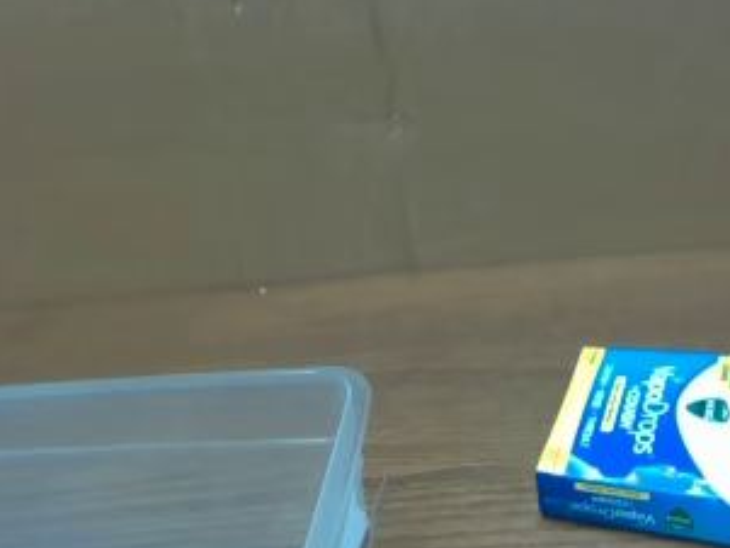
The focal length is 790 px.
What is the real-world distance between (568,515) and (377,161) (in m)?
0.336

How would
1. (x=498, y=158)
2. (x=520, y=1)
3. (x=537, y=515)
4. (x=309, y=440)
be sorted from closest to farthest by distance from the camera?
(x=309, y=440)
(x=537, y=515)
(x=520, y=1)
(x=498, y=158)

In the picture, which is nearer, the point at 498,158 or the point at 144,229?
the point at 498,158

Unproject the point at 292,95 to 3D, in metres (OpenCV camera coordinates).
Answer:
(-0.056, -0.135, 0.603)

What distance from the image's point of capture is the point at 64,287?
0.710 metres

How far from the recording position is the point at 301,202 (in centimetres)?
63.8

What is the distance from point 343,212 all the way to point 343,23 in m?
0.145

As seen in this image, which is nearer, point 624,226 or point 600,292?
point 600,292

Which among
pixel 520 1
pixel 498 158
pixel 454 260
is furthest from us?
pixel 454 260

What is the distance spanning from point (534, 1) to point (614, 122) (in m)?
0.103

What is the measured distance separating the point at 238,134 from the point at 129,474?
1.098 ft

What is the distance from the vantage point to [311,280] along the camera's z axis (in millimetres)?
665

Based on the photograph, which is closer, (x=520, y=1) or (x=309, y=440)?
(x=309, y=440)

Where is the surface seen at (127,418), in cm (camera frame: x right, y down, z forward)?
(-10.6, 6.4, 34.5)

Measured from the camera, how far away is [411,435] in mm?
439

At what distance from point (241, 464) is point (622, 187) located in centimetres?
37.7

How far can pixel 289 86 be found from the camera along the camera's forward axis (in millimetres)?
601

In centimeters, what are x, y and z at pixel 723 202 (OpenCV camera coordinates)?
(26.0, -5.2, 58.2)

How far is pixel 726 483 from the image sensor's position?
0.324 m

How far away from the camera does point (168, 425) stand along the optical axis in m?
0.343

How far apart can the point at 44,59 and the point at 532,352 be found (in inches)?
17.36

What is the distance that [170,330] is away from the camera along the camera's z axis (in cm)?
62.0

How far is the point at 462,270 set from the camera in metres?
0.635
